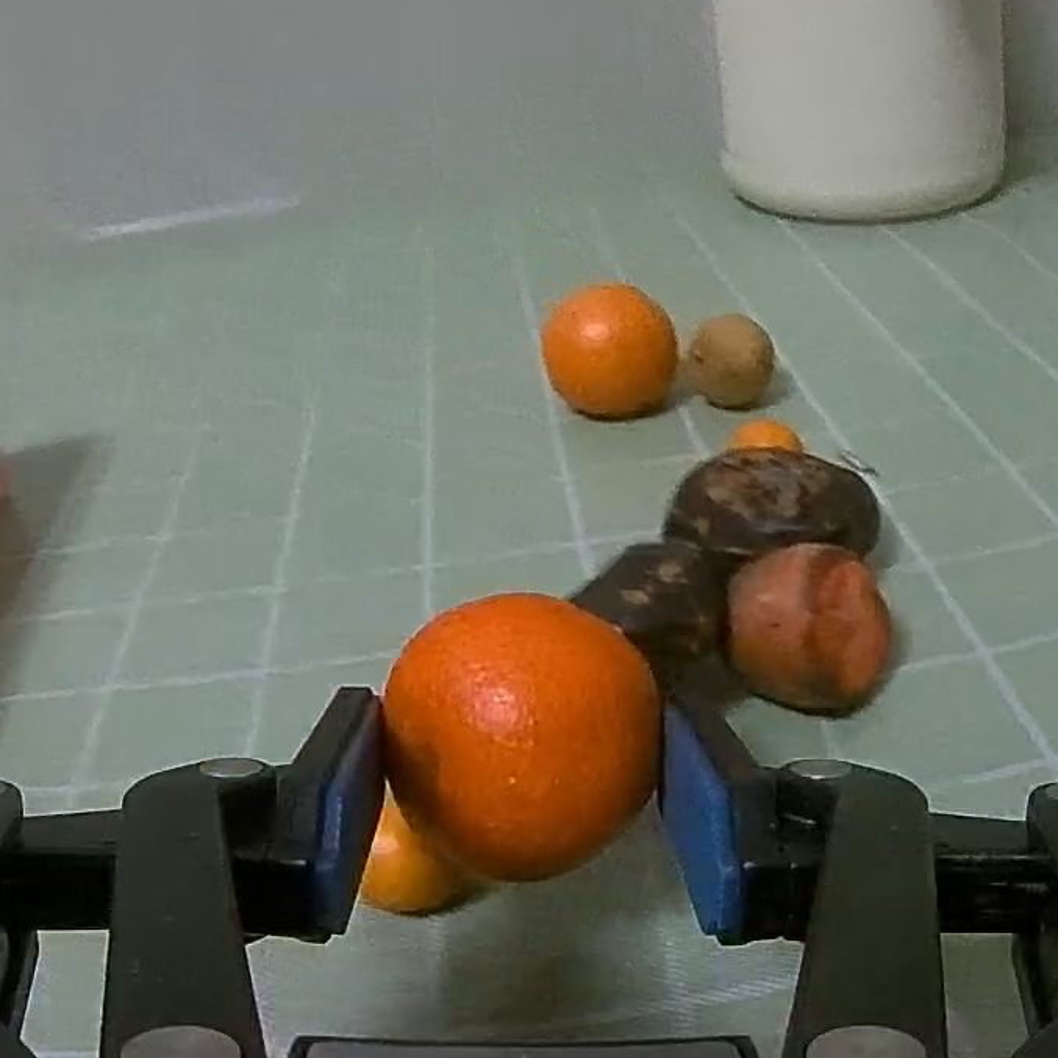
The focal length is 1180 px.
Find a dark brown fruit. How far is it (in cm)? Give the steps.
Location: (746, 503)
Opposite edges: (670, 510), (876, 500)
Size in the image = √((876 − 670)² + (510 − 500)²) = 206 px
Physical size ≈ 4.5 cm
Depth = focal length × physical size / size in the image = 1180 × 4.5 / 206 = 25.8 cm
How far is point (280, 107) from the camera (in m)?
0.572
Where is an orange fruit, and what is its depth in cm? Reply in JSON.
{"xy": [521, 708], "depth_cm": 13.8}
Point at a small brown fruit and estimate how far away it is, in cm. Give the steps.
Location: (807, 644)
Opposite edges: (810, 544), (810, 710)
Size in the image = 710 − 544 = 166 px
Physical size ≈ 3.1 cm
Depth = focal length × physical size / size in the image = 1180 × 3.1 / 166 = 22.0 cm
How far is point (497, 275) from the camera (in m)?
0.473
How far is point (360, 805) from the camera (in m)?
0.119
